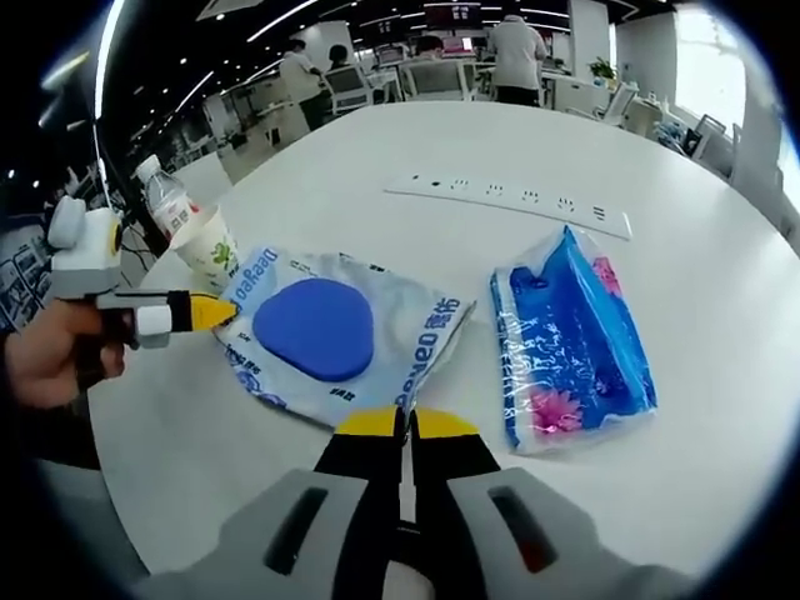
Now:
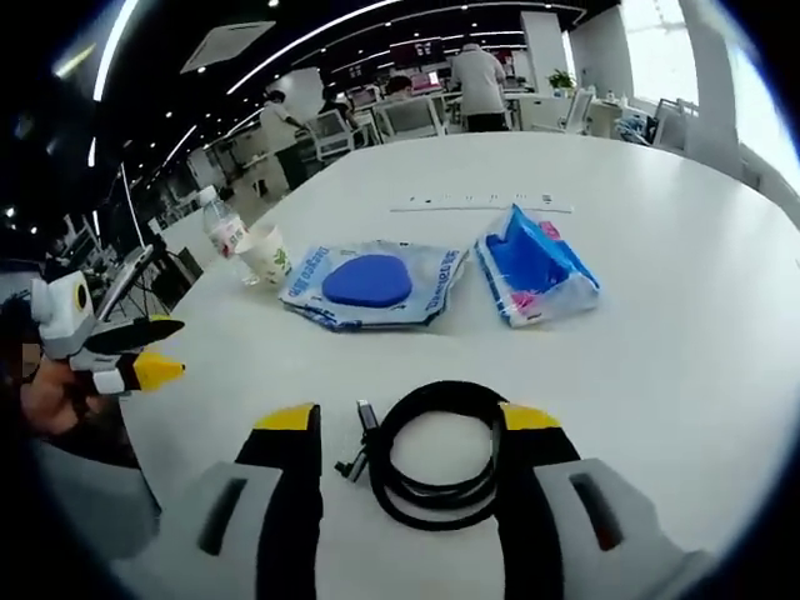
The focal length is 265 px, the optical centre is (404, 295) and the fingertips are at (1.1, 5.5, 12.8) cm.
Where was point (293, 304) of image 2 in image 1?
[218, 337]
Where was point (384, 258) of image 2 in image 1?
[343, 289]
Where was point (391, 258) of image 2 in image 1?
[353, 292]
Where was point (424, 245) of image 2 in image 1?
[407, 278]
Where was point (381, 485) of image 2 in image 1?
out of view
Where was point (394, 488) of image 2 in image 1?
out of view
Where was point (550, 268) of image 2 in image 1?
[601, 362]
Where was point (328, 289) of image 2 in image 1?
[258, 327]
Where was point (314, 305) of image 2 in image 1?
[238, 349]
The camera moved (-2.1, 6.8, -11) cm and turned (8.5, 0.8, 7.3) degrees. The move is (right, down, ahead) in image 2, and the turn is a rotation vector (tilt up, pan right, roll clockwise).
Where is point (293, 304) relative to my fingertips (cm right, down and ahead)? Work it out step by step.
Match in image 1: (218, 337)
Lens distortion: too large to triangulate
Estimated depth ≈ 29.3 cm
Right of the camera ≈ -13.2 cm
Down from the camera ≈ 1.0 cm
From the fingertips = (right, down, depth) − fingertips = (-13.2, 1.0, 29.3) − (1.1, 5.5, 12.8) = (-14.3, -4.5, 16.5) cm
Would the fingertips close on that exact spot? no
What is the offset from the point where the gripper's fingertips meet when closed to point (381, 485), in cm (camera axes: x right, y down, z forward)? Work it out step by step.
Match in image 1: out of view, so can't triangulate
Estimated depth ≈ 13.7 cm
Right of the camera ≈ -1.5 cm
Down from the camera ≈ 12.1 cm
From the fingertips = (right, down, depth) − fingertips = (-1.5, 12.1, 13.7) − (1.1, 5.5, 12.8) = (-2.6, 6.6, 0.9) cm
Would the fingertips close on that exact spot? no
